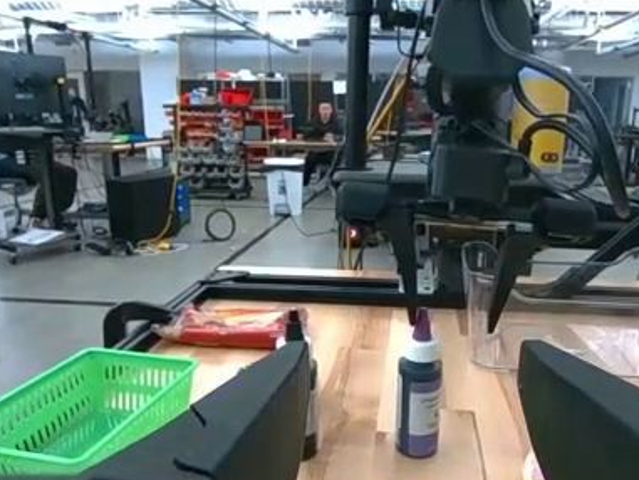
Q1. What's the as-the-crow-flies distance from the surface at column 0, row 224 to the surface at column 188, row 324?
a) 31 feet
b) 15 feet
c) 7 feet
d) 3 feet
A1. b

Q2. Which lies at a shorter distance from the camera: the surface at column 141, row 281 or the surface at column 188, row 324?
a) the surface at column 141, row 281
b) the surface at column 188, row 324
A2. b

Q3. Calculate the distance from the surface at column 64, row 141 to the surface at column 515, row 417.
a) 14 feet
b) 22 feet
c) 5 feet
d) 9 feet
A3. a

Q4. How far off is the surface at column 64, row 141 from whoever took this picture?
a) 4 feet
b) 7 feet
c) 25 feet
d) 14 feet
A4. d

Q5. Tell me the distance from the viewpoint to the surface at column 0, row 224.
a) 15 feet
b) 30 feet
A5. a

